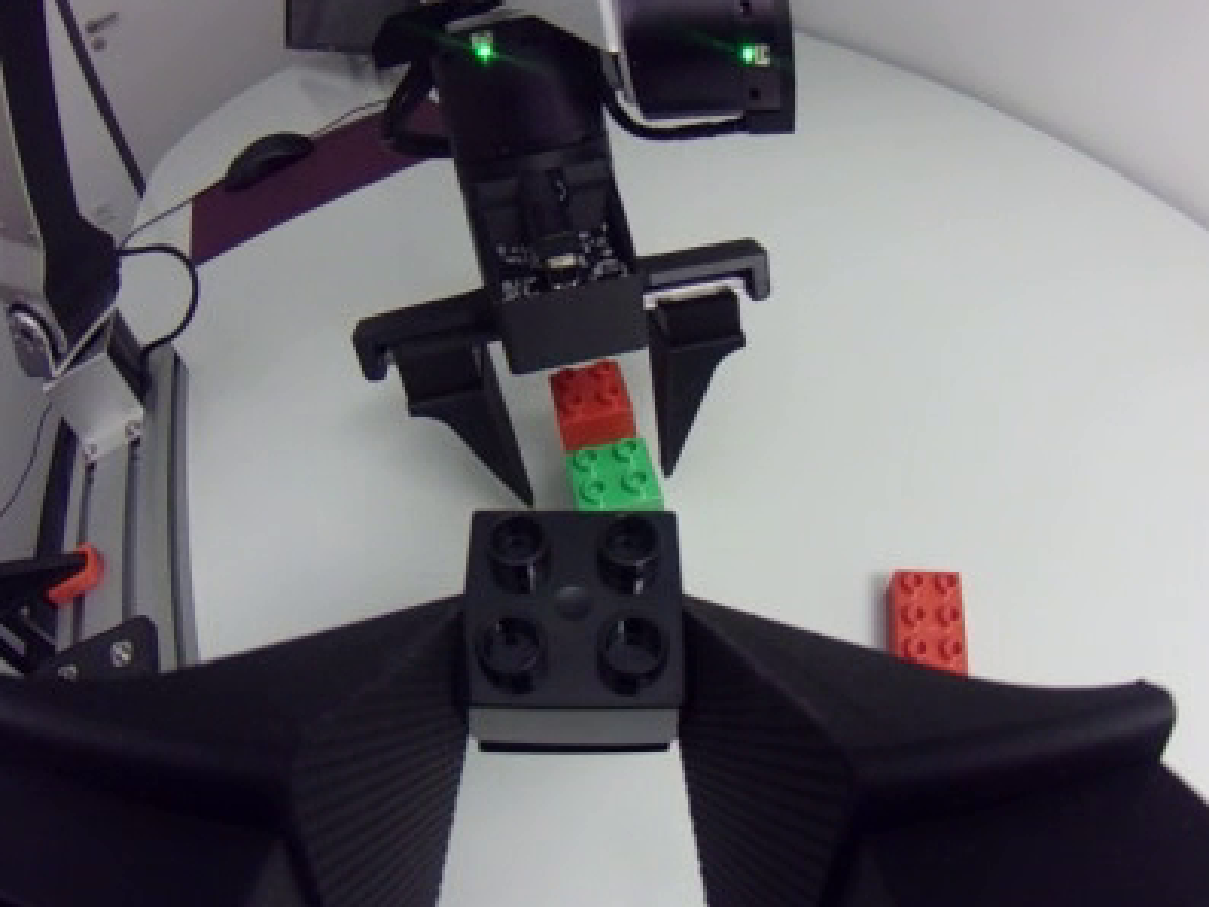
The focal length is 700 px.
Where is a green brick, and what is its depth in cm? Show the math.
Pixel: (613, 476)
Edges: (571, 474), (656, 474)
Apparent span = 656 − 571 = 85 px
Physical span ≈ 3.4 cm
Distance from the camera = focal length × physical span / apparent span = 700 × 3.4 / 85 = 28.0 cm
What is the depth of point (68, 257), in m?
0.32
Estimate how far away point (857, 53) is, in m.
0.79
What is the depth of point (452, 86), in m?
0.20
